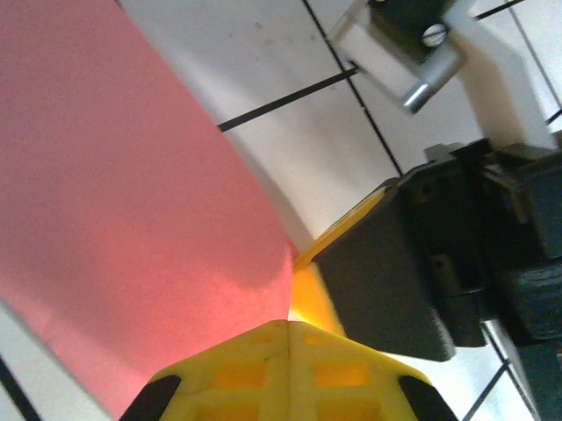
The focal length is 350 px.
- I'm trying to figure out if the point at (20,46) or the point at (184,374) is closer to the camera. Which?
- The point at (184,374).
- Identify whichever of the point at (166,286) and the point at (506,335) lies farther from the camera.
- The point at (166,286).
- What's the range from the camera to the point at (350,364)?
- 71 millimetres.
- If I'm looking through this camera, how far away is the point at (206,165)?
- 156 millimetres.
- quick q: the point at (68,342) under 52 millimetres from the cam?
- No.
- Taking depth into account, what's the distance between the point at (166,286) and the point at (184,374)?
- 80 millimetres.
